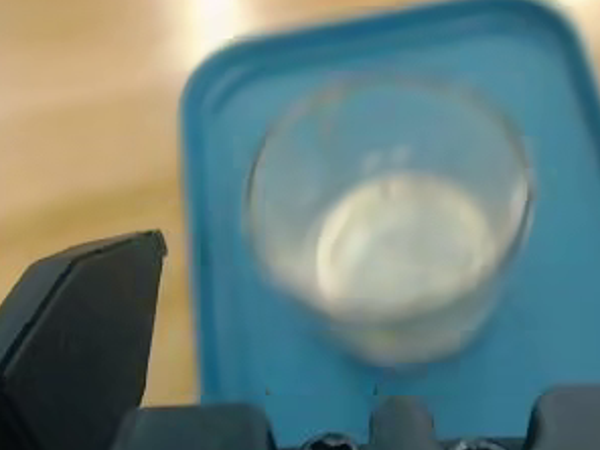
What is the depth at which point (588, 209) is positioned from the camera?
21.4 centimetres

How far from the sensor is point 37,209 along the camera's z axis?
0.912 ft

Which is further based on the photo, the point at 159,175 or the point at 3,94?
the point at 3,94

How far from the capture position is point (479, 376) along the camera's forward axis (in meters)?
0.200

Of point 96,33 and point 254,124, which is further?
point 96,33

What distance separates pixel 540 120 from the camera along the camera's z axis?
0.234 meters

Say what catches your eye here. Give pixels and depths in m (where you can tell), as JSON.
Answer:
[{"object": "coffee", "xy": [400, 252]}, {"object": "teal tray", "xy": [568, 112], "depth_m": 0.232}]

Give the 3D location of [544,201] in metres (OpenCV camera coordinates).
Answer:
(0.093, -0.009, 0.220)

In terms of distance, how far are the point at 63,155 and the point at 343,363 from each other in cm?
15.7

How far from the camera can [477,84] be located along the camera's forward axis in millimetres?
248

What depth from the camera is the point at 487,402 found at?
0.643 ft

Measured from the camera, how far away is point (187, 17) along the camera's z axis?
30.3cm

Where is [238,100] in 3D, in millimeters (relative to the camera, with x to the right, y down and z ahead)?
(-26, -53, 274)

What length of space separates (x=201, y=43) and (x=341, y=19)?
67mm

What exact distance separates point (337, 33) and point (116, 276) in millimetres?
191

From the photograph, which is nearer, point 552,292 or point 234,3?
point 552,292

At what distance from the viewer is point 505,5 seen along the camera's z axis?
0.253 metres

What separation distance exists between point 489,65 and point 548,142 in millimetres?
44
